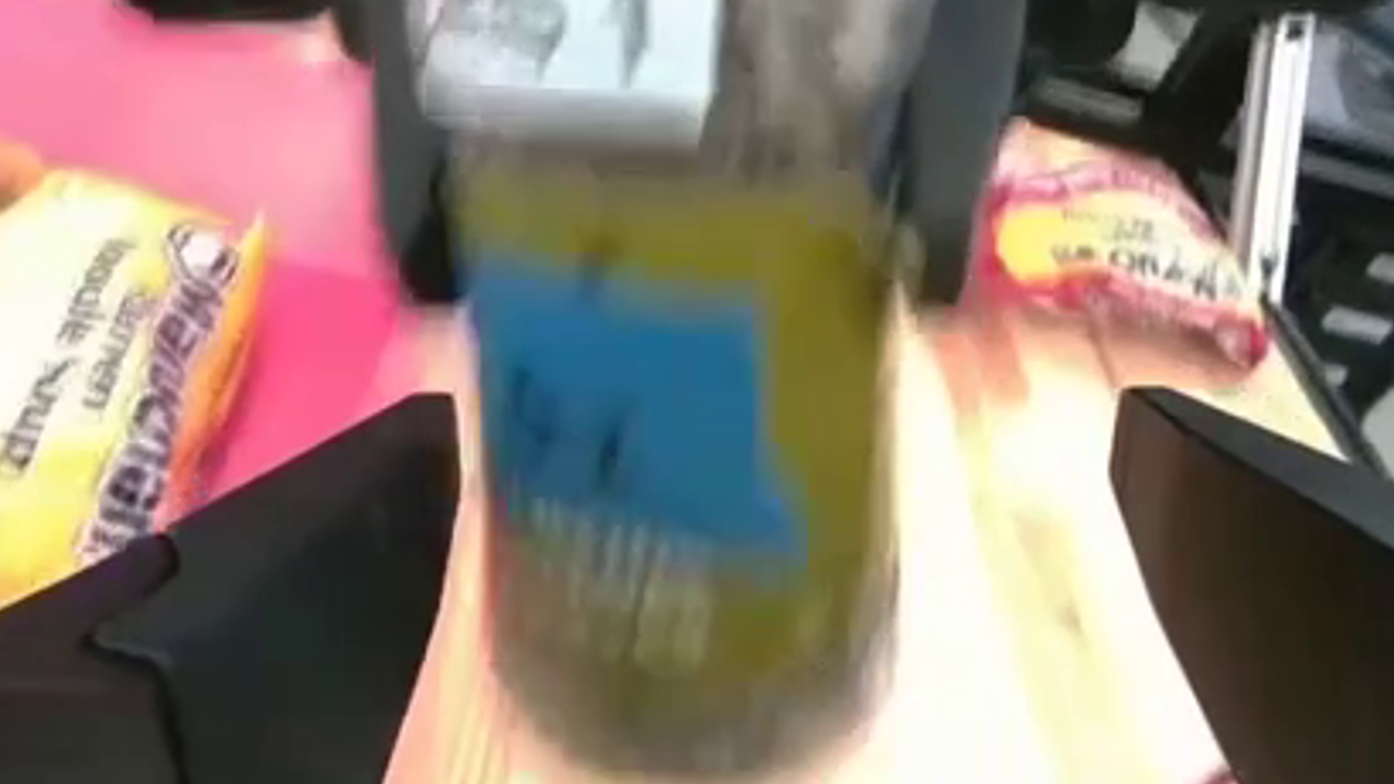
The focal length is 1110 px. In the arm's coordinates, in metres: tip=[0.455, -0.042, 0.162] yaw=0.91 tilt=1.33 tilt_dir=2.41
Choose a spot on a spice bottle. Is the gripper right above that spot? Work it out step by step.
Spice bottle: pixel (673, 363)
Spot straight below the gripper: (807, 442)
Error right in the image ≈ -0.019 m
Error up in the image ≈ -0.017 m (measured parallel to the ground, though from here the point appears above the landing spot)
Image right, in the arm's axes = (cos(yaw), sin(yaw)) = (cos(0.91), sin(0.91)) = (0.614, 0.790)
Image up, in the arm's axes = (-sin(yaw), cos(yaw)) = (-0.790, 0.614)
Move = error right * image right + error up * image up = -0.019 * (0.614, 0.790) + (-0.017) * (-0.790, 0.614) = (0.002, -0.025) m
Goal = tip + move = (0.455, -0.042) + (0.002, -0.025) = (0.457, -0.067) m
Length of the move = sqrt(0.002^2 + (-0.025)^2) = 0.025 m
Lined up (within 0.02 m)? 0.025 >= 0.02, so no
